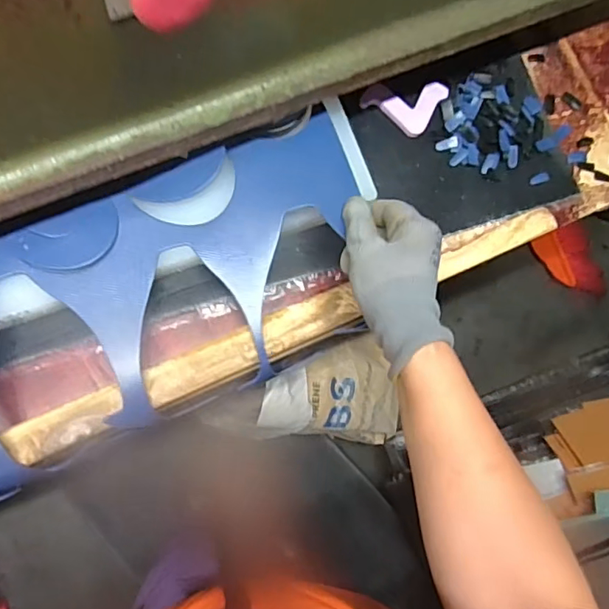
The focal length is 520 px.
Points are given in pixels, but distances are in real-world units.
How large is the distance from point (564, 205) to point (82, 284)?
0.445 meters

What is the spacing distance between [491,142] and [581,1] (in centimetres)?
12.5

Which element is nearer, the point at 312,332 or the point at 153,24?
the point at 153,24

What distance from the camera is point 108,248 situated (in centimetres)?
41.2

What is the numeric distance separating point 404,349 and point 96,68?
262mm

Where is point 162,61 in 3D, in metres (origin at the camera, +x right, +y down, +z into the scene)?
(-0.090, -0.151, 0.332)

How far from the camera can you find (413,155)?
50.9 cm

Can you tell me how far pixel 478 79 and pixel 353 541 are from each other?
0.985 m

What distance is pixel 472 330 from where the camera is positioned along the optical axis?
1508mm

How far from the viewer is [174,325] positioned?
1.460 feet

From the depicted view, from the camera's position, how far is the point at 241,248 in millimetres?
428

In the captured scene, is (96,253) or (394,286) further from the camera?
(96,253)

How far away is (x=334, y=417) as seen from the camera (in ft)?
3.326

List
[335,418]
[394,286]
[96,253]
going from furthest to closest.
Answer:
1. [335,418]
2. [96,253]
3. [394,286]

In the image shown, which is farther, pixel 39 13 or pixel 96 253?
pixel 96 253

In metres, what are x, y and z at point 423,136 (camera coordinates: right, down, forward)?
(0.111, -0.157, 0.513)

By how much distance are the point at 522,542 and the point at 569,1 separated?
0.432 m

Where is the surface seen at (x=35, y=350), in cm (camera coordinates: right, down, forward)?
(-22.9, 4.0, 42.4)

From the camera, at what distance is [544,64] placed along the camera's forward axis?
0.557 metres

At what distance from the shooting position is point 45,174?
0.353m

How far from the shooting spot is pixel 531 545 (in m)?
0.321

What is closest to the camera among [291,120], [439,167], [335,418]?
[291,120]

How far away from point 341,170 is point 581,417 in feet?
1.778
